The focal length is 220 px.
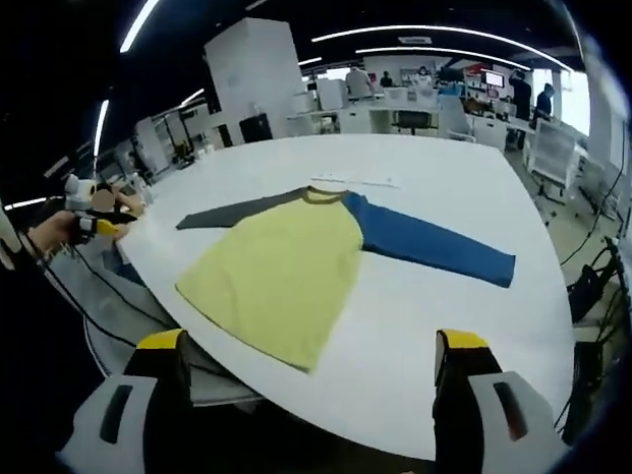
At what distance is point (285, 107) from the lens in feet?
9.43

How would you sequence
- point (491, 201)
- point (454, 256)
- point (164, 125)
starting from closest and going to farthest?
point (454, 256) → point (491, 201) → point (164, 125)

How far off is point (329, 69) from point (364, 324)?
5.74m

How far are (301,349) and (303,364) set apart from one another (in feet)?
0.08

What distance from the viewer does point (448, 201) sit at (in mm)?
464

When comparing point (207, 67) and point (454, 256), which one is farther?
point (207, 67)

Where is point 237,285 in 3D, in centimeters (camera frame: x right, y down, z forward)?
(-14.9, 9.2, 38.6)

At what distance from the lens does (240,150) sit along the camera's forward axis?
1397 millimetres

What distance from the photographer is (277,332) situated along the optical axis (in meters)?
0.30

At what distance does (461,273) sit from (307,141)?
1066 millimetres

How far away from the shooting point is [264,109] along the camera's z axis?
268.3 centimetres

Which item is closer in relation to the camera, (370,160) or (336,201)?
(336,201)

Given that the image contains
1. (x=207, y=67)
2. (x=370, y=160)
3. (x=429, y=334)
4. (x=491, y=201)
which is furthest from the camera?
(x=207, y=67)

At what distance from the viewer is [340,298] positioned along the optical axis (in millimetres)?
324

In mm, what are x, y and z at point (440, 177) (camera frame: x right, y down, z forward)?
(380, -183, 564)

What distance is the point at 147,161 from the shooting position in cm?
407.4

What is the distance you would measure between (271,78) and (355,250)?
332.6 cm

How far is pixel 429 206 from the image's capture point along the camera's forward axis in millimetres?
461

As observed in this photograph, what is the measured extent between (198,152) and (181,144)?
4423 millimetres

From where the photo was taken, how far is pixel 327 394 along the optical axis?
8.37 inches

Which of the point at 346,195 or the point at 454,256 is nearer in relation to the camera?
the point at 454,256

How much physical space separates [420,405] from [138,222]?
4.189 feet

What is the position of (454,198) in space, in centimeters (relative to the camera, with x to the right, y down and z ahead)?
(35.8, -9.9, 46.9)
